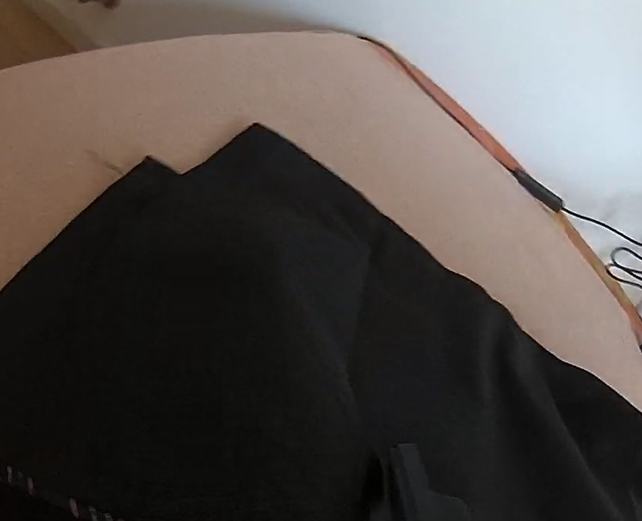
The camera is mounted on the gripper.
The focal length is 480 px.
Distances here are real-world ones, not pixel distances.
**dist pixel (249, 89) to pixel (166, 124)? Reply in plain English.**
It's about 0.080 meters.

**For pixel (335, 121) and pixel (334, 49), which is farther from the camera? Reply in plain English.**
Pixel (334, 49), it's more distant.

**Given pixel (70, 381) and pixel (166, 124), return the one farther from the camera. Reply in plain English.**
Pixel (166, 124), I'd say.

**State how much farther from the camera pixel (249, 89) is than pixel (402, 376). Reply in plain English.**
Depth difference is 0.098 meters.

